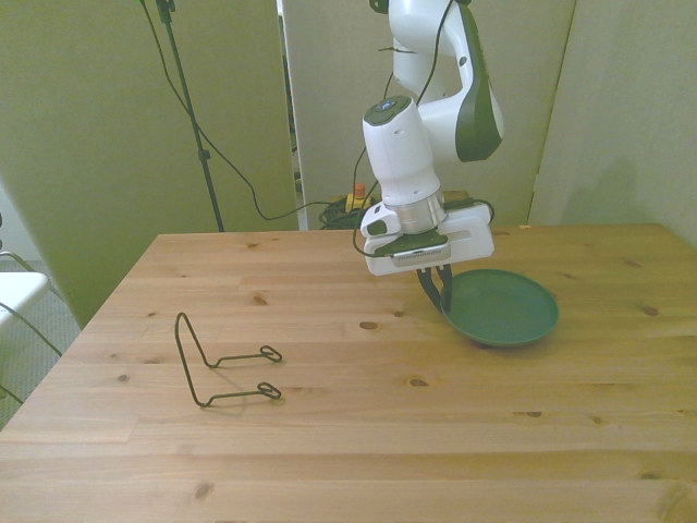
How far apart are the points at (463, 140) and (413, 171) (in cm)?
9.1
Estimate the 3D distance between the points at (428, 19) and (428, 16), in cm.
0.3
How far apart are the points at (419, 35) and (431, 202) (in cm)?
29.2
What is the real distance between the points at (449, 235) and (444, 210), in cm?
4.0
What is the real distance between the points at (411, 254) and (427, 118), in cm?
20.2
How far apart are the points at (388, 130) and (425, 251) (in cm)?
19.9
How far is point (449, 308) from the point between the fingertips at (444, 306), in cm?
1.4
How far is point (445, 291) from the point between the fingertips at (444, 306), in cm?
4.2
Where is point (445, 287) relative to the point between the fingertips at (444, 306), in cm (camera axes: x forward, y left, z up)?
-3.5, 0.6, 3.6
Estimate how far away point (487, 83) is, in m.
0.603
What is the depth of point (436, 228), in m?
0.630
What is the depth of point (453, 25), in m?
0.642
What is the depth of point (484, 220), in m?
0.611
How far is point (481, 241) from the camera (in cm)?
62.6
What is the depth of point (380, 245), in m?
0.671
